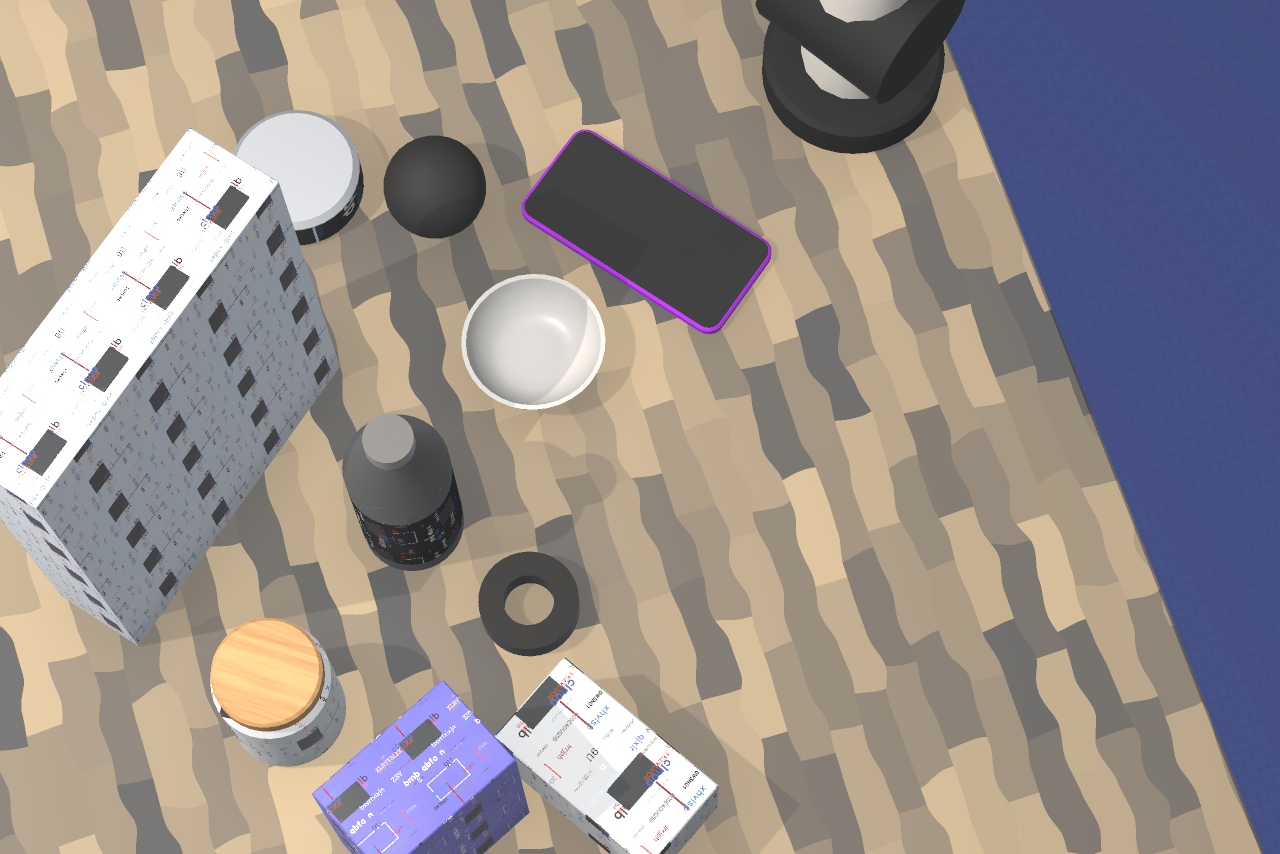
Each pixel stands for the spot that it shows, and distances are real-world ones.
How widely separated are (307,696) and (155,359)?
0.794 feet

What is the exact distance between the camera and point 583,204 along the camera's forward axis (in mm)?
1865

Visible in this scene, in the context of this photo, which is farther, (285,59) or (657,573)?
(285,59)

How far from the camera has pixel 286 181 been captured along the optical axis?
1843 millimetres

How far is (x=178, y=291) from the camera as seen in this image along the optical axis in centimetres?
153.2

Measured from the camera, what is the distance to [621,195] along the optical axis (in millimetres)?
1867

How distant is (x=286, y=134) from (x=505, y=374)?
0.702 feet

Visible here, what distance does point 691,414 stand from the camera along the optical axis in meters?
1.83

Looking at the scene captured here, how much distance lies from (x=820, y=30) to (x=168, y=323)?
0.48 meters

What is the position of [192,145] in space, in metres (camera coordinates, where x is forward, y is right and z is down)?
(1.559, -0.246, -0.154)

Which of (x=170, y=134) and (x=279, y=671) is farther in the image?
(x=170, y=134)

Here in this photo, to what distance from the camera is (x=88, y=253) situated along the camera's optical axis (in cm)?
186.7

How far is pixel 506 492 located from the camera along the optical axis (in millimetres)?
1812

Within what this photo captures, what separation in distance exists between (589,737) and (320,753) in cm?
17.7

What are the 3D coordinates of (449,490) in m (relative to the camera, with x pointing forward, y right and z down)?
(1.706, -0.114, 0.038)

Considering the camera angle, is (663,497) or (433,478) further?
(663,497)

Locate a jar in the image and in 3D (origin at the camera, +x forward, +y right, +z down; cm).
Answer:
(278, 692), at (166.2, -21.2, 15.5)

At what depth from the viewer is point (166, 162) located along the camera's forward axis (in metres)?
1.56
